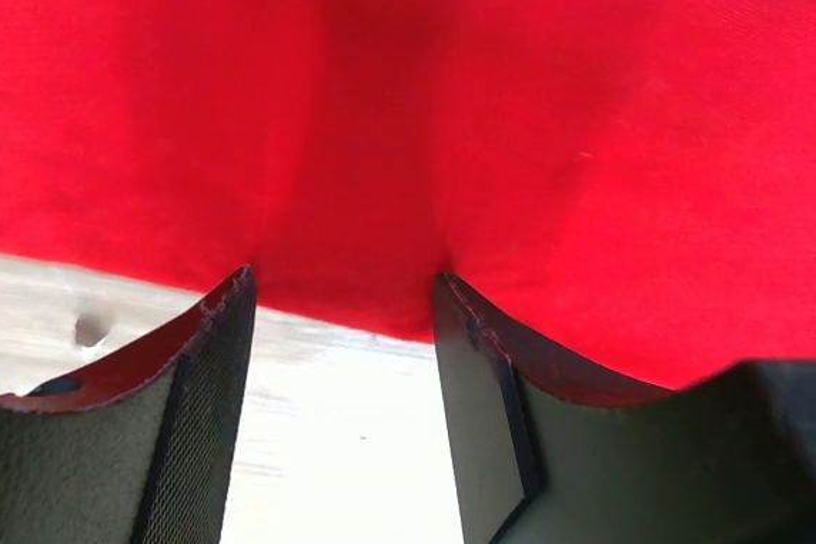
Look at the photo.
Q: Which way, and how far, should the hand shift sideways to be centered on the red hem located at <360, 132>? [metres]
A: 0.003 m to the right
Q: Moving forward 0.037 m along where it's aimed, does the hand stay short of the red hem located at <360, 132>? (Y/N)
A: N
